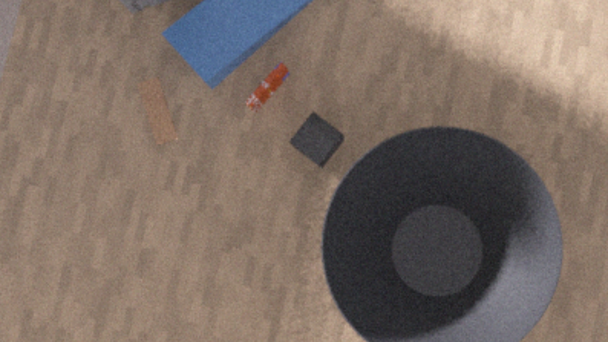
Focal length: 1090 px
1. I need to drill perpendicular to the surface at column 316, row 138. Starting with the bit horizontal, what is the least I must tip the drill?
90°
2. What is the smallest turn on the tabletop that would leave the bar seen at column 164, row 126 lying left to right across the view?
71°
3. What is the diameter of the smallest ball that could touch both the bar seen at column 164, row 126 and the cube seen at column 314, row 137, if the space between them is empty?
11 centimetres
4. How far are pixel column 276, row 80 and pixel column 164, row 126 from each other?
12 centimetres
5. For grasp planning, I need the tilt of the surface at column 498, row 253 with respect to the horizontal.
54°
